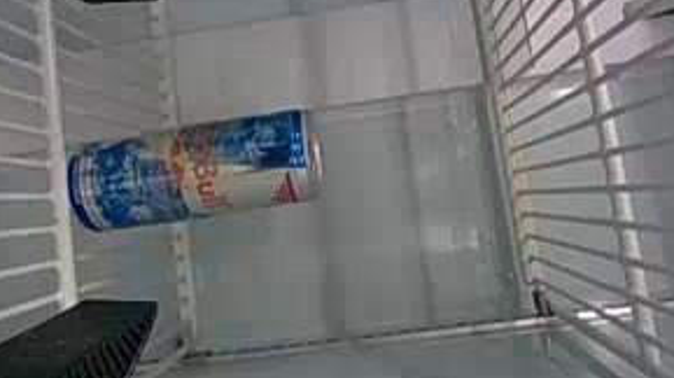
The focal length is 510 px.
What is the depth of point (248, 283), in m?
0.431
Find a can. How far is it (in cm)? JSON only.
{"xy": [211, 169], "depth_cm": 26.4}
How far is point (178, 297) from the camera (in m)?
0.436
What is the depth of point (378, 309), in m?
0.423
